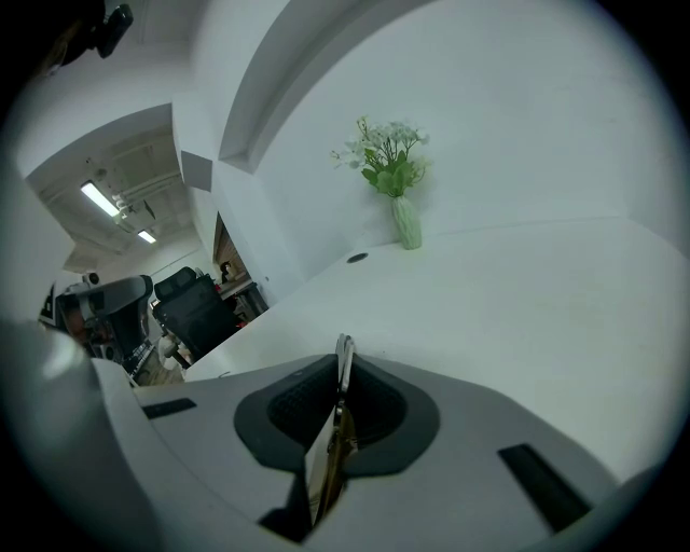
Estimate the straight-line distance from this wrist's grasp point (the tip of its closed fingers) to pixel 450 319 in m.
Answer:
0.141

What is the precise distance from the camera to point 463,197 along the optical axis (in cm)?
30.8

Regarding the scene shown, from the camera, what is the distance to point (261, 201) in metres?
0.844

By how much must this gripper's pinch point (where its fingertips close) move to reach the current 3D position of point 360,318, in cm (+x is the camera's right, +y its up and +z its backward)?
(3.0, -1.4, -12.8)

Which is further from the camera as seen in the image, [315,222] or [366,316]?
[315,222]

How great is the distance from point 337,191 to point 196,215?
381.2cm

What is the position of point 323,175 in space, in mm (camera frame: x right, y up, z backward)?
(-73, 345, -520)

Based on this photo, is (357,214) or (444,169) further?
(357,214)

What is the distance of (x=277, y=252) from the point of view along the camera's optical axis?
918 millimetres

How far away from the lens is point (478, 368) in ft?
0.344

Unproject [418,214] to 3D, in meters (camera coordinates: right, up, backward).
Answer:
(0.196, 0.157, -0.396)

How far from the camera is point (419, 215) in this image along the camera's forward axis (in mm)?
396

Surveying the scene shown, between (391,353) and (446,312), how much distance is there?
0.085 metres

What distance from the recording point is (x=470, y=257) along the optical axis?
0.817 ft

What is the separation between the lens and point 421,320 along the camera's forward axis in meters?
0.184

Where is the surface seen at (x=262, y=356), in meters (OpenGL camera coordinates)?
(-0.133, -0.135, -0.231)

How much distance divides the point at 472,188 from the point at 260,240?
3.123 feet

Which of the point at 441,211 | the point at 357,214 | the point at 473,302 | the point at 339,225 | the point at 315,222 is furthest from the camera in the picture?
the point at 315,222

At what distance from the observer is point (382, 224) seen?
0.486 m

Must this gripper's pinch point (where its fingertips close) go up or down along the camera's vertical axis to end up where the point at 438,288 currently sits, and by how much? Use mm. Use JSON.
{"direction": "up", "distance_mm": 30}

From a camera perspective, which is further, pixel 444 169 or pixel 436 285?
pixel 444 169

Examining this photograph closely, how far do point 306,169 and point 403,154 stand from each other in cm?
40.7

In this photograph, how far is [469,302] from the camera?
0.172 metres

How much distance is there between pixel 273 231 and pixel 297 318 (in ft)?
2.473

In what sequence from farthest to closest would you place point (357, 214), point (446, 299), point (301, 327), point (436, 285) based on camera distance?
point (357, 214) → point (301, 327) → point (436, 285) → point (446, 299)

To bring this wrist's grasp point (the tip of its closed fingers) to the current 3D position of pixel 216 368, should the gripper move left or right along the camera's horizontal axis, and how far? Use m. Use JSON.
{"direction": "left", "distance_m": 0.234}

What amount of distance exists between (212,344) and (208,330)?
116 millimetres
